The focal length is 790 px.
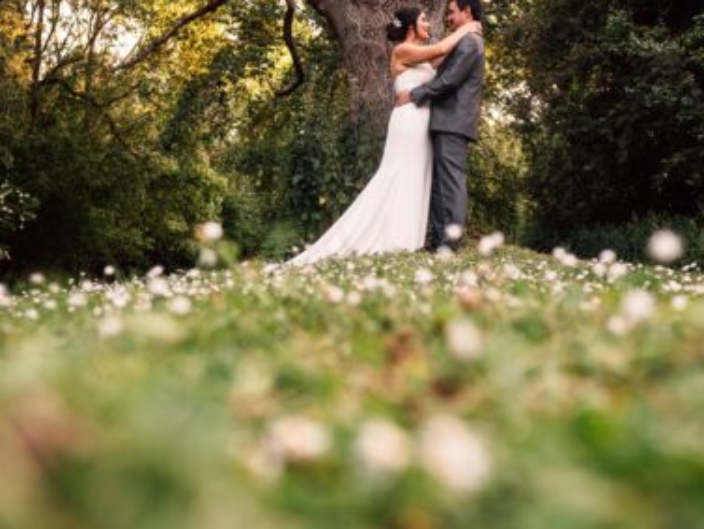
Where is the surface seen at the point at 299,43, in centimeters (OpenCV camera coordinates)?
(-152, -655, 2399)

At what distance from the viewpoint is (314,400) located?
194 cm

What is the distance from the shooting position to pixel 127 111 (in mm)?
25535

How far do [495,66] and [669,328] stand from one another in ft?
80.6

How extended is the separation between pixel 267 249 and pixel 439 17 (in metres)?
4.93

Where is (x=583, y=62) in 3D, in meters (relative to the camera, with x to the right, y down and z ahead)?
(5.96, -5.19, 20.01)

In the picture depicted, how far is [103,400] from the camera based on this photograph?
1645 mm

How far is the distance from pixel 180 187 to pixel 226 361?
72.2 ft

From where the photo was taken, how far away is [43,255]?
2177 cm

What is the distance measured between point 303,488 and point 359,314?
2070 millimetres

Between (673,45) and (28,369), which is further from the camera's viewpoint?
(673,45)

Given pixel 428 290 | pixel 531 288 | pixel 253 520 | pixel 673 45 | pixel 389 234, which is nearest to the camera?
pixel 253 520

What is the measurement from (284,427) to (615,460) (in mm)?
572

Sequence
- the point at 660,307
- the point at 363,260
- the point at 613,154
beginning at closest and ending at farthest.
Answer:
1. the point at 660,307
2. the point at 363,260
3. the point at 613,154

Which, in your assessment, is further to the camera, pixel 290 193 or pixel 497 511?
pixel 290 193

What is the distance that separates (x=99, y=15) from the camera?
2591 centimetres

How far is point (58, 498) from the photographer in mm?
1053

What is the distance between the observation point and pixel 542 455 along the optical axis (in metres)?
1.36

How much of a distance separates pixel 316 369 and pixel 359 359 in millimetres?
320

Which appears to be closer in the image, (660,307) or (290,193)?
(660,307)

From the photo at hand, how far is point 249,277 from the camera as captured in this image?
4662 millimetres

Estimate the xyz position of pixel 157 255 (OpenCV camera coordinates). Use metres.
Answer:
(-6.39, -0.29, 26.89)

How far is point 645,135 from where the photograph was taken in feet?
63.1
